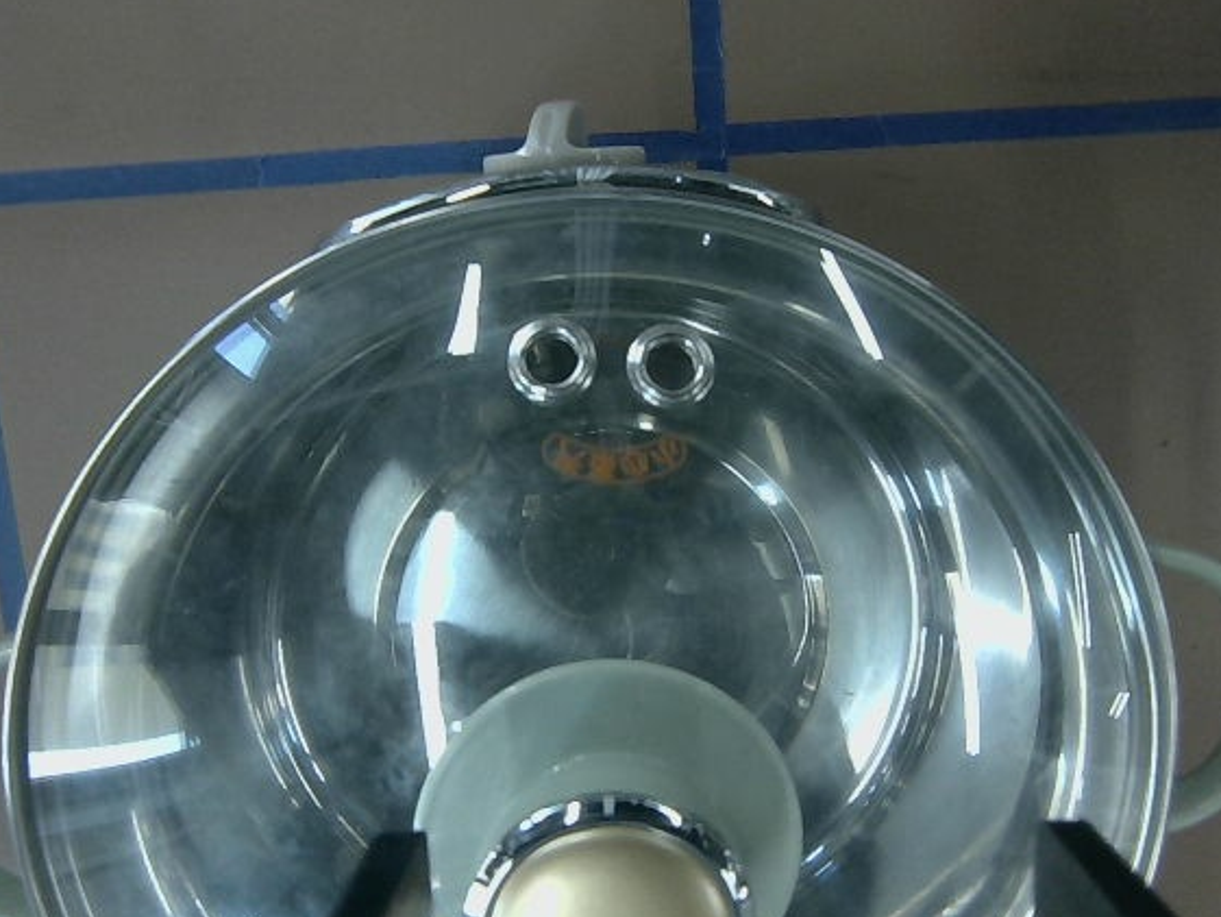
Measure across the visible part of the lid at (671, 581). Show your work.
Actual size ≈ 22.2 cm
Endpoints: (33, 583), (1154, 580)
Apparent size = √((1154 − 33)² + (583 − 580)²) = 1121 px
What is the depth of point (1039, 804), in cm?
22.8
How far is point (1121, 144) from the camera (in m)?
0.33
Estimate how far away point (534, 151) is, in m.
0.22
